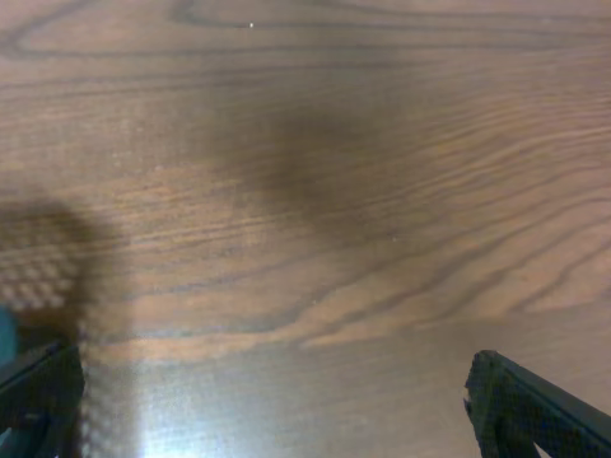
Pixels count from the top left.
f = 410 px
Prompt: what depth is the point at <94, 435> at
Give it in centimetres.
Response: The camera is 24.3 centimetres from the point at <94, 435>.

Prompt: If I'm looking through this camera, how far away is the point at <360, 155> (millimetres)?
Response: Estimated at 300 millimetres.

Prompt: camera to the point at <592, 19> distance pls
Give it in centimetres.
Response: Estimated at 34.4 centimetres.

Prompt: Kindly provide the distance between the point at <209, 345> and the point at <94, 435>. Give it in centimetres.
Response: Around 8.8 centimetres, point to point.

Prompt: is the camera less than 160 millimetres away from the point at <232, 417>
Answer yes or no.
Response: no

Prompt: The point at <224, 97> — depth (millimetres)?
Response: It's roughly 298 millimetres from the lens.

